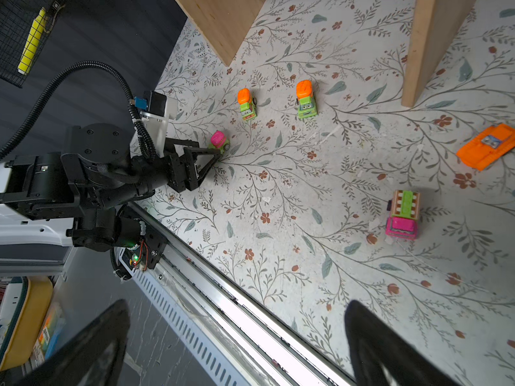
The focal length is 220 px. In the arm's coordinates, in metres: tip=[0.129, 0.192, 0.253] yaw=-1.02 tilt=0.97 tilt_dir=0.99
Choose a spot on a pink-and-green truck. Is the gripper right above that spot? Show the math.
Pink-and-green truck: pixel (403, 215)
Going straight down, the gripper lands at: (332, 288)
Offset right in the picture ~ 0.092 m
Offset up in the picture ~ 0.073 m
Picture right, in the arm's axes = (cos(yaw), sin(yaw)) = (cos(-1.02), sin(-1.02)) = (0.523, -0.852)
Picture up, in the arm's axes = (-sin(yaw), cos(yaw)) = (0.852, 0.523)
Move = offset right * picture right + offset up * picture up = 0.092 * (0.523, -0.852) + 0.073 * (0.852, 0.523) = (0.110, -0.040) m
Goal = tip + move = (0.129, 0.192) + (0.110, -0.040) = (0.239, 0.152) m
Distance to move = sqrt(0.110**2 + (-0.040)**2) = 0.117 m
Lined up (within 0.02 m)? 0.117 >= 0.02, so no
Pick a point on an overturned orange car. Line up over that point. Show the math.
Overturned orange car: pixel (488, 151)
Going straight down, the gripper lands at: (332, 288)
Offset right in the picture ~ 0.178 m
Offset up in the picture ~ 0.126 m
Picture right, in the arm's axes = (cos(yaw), sin(yaw)) = (cos(-1.02), sin(-1.02)) = (0.523, -0.852)
Picture up, in the arm's axes = (-sin(yaw), cos(yaw)) = (0.852, 0.523)
Move = offset right * picture right + offset up * picture up = 0.178 * (0.523, -0.852) + 0.126 * (0.852, 0.523) = (0.200, -0.086) m
Goal = tip + move = (0.129, 0.192) + (0.200, -0.086) = (0.329, 0.106) m
Distance to move = sqrt(0.200**2 + (-0.086)**2) = 0.218 m
Lined up before the move (within 0.02 m)? 0.218 >= 0.02, so no
